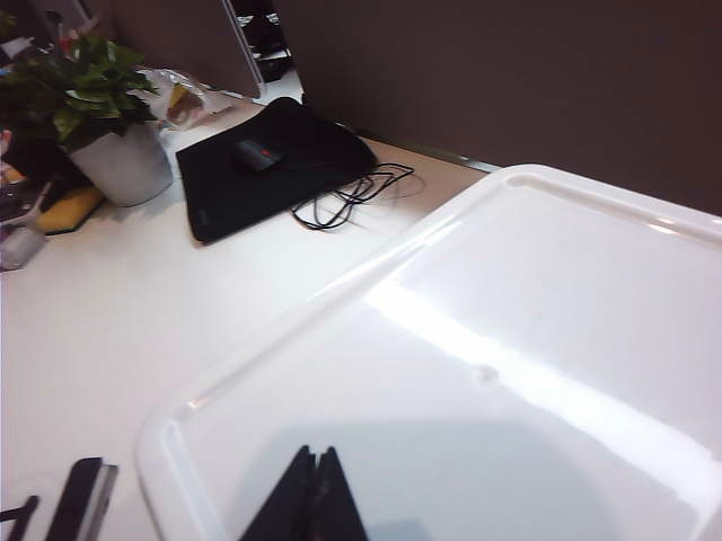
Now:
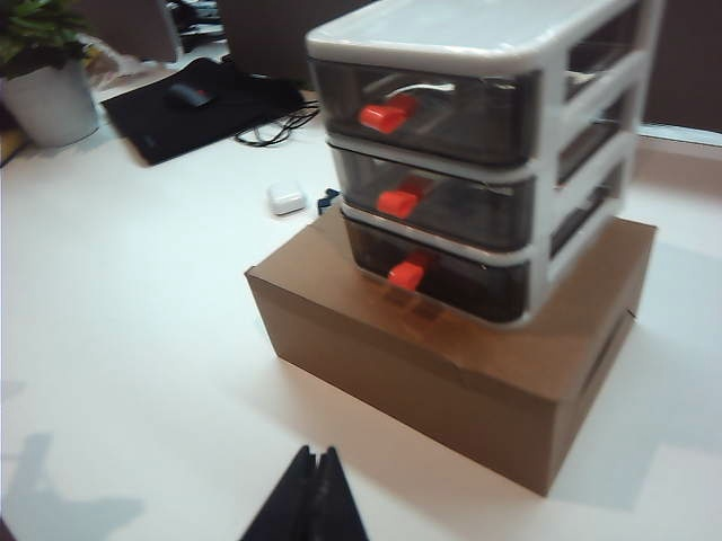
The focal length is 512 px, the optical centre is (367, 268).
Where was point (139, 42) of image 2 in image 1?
[224, 76]
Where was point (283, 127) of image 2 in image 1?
[346, 202]
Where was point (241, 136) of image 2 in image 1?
[299, 212]
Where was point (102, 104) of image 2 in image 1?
[176, 155]
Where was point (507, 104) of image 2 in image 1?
out of view
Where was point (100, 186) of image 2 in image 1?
[151, 271]
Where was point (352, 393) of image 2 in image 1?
out of view
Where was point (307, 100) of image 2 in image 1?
[381, 162]
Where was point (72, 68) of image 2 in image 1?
[137, 130]
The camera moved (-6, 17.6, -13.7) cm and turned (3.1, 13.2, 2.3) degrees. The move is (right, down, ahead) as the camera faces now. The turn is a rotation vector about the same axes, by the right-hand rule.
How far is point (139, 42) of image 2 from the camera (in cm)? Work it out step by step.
Match in image 1: (224, 76)
Lens distortion: small
Corrected for the turn = (224, 76) rotated by (-3.1, -13.2, -2.3) degrees = (82, 99)
Shift in x = 82 - 139 = -57 px
Pixels from centre = 82 - 367 = -285 px
Depth = (focal length × move right - pixels from centre × move ahead) / shift = (512 × (-6) - (-285) × (-13.7)) / (-57) = (-3072 - 3904.5) / (-57) = -6976.5 / (-57) = 122.4 cm
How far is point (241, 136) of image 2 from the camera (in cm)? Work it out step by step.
Match in image 1: (299, 212)
Lens distortion: small
Corrected for the turn = (299, 212) rotated by (-3.1, -13.2, -2.3) degrees = (172, 243)
Shift in y = 243 - 136 = 107 px
Pixels from centre = 243 - 268 = -25 px
Depth = (focal length × move down - pixels from centre × move ahead) / shift = (512 × 17.6 - (-25) × (-13.7)) / 107 = (9011.2 - 342.5) / 107 = 8668.7 / 107 = 81.0 cm
